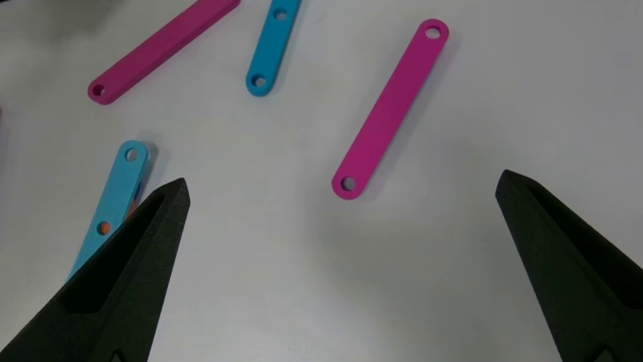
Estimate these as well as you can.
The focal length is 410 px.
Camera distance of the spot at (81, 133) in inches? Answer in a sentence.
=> The spot at (81, 133) sits about 11.2 inches away.
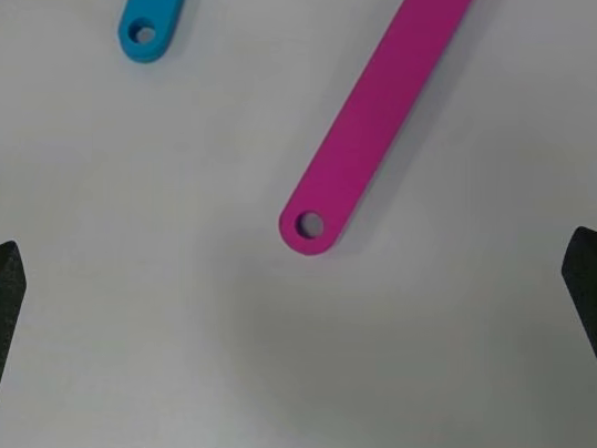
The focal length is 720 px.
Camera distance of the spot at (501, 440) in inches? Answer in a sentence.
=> The spot at (501, 440) sits about 9.0 inches away.
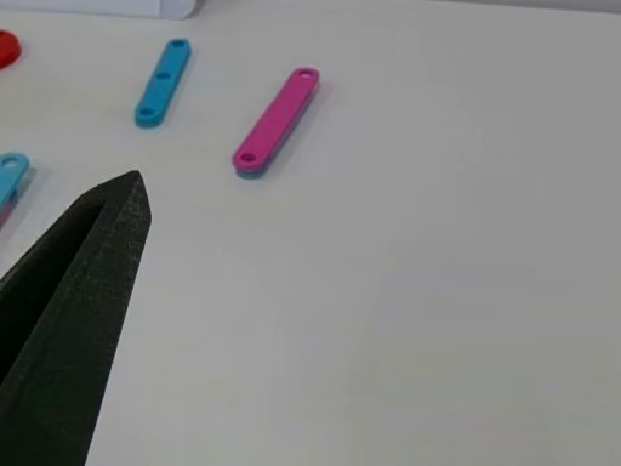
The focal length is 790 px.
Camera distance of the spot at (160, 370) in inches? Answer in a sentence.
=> The spot at (160, 370) sits about 14.7 inches away.
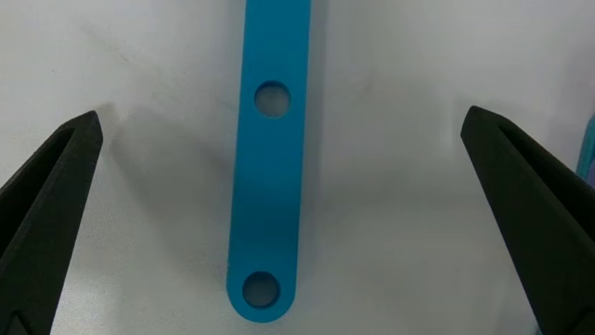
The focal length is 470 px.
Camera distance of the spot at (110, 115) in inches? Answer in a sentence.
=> The spot at (110, 115) sits about 5.1 inches away.
